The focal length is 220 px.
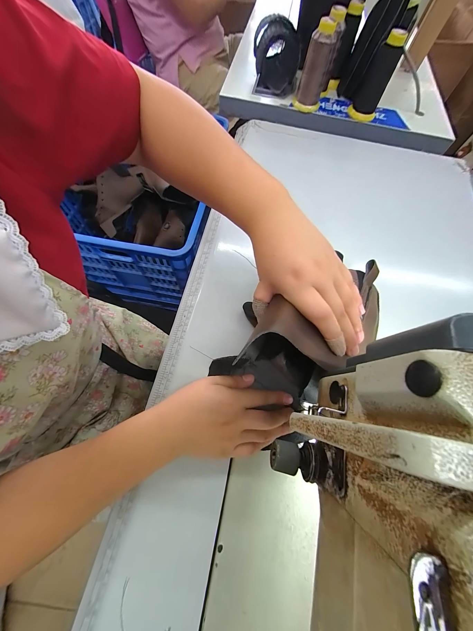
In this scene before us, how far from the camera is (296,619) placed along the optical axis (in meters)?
0.215

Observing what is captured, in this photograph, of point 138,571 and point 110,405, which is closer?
point 138,571

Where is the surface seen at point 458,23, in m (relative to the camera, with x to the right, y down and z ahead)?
(1.062, -1.398, 1.044)

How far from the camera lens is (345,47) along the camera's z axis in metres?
0.530

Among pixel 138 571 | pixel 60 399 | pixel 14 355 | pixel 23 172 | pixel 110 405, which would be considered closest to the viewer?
pixel 23 172

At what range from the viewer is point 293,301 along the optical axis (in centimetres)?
20.2

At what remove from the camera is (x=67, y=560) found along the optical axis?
0.739 meters

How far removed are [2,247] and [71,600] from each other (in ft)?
3.705

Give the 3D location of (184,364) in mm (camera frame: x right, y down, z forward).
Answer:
(-71, 68, 299)

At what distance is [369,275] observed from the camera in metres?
0.260

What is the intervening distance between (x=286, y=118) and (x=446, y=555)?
664 mm

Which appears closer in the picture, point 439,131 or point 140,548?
point 140,548

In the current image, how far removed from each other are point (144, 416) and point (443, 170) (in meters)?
0.730

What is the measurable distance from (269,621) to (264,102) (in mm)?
843

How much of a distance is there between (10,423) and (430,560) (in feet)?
0.986

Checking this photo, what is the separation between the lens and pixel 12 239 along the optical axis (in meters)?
0.171

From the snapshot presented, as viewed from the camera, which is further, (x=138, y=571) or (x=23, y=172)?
(x=138, y=571)

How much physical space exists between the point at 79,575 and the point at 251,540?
0.955m

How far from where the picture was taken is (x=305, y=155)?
507 mm

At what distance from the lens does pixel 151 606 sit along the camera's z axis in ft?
0.691

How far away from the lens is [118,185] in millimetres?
609

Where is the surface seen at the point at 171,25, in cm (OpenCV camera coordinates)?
(-20.4, -90.8, 68.4)

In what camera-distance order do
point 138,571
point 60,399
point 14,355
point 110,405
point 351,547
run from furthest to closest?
point 110,405, point 60,399, point 138,571, point 14,355, point 351,547
